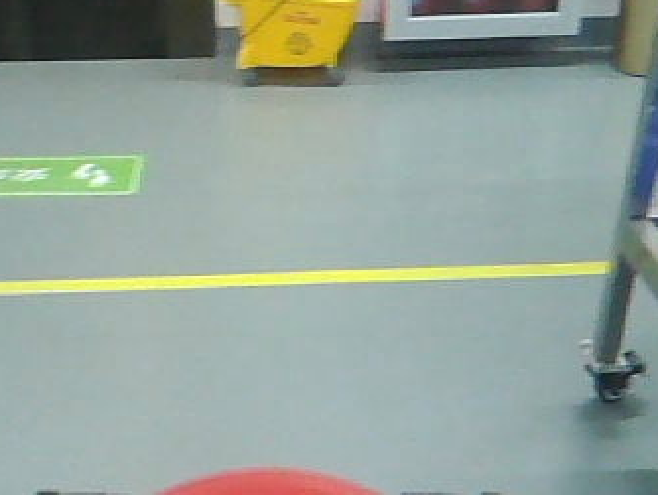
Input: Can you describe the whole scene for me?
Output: A smooth grey floor is crossed by a yellow line, with a green floor sign showing white footprints on the left. A yellow wheeled bucket stands by the far wall, near a white-framed red panel, and a metal frame on a caster wheel is at the right. Part of a rounded red object pokes up at the bottom edge.
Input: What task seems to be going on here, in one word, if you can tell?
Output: Unclear
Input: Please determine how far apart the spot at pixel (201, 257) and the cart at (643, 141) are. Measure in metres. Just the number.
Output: 1.10
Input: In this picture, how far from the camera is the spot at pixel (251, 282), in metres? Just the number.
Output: 2.20
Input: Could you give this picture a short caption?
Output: Grey floor with a yellow line
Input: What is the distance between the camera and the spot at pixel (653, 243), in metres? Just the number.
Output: 1.58
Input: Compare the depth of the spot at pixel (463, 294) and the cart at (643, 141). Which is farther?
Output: spot at pixel (463, 294)
